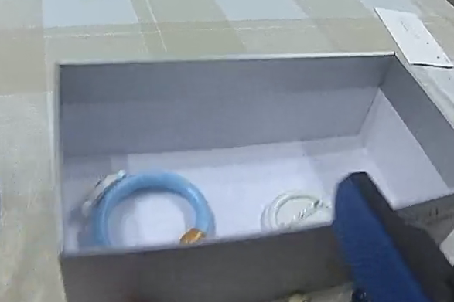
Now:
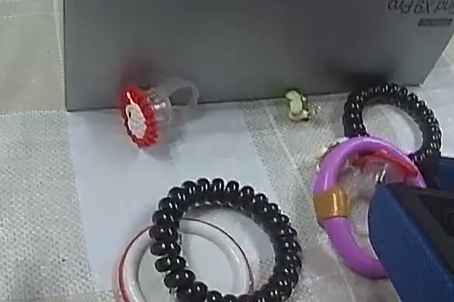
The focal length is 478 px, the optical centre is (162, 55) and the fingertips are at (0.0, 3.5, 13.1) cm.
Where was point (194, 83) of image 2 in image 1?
out of view
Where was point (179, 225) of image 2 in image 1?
out of view
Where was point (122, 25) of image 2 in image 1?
[120, 276]
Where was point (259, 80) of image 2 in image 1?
[261, 289]
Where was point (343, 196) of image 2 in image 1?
out of view
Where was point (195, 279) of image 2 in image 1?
out of view
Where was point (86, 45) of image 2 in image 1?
[85, 289]
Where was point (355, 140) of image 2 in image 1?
out of view
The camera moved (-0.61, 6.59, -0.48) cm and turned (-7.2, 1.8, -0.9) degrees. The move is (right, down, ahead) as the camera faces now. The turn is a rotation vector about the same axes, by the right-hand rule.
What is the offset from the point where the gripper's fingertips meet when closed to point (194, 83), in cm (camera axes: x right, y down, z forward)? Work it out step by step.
Same point in image 1: out of view, so can't triangulate
Estimated depth: about 18.4 cm
Right of the camera = (x - centre x) * depth / focal length = (194 - 162) * 18.4 / 478 = 1.2 cm
Down from the camera = (y - centre y) * depth / focal length = (83 - 55) * 18.4 / 478 = 1.1 cm
From the fingertips = (right, down, depth) - fingertips = (1.2, 1.1, 18.4) - (0.0, 3.5, 13.1) = (1.2, -2.4, 5.3) cm
If I closed now, would that point be between the fingertips? no
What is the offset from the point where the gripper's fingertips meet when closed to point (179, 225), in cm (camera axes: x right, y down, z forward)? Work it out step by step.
Same point in image 1: out of view, so can't triangulate
Estimated depth: about 15.2 cm
Right of the camera: about 0.6 cm
Down from the camera: about 5.7 cm
From the fingertips = (right, down, depth) - fingertips = (0.6, 5.7, 15.2) - (0.0, 3.5, 13.1) = (0.6, 2.2, 2.1) cm
If I closed now, would that point be between the fingertips? no
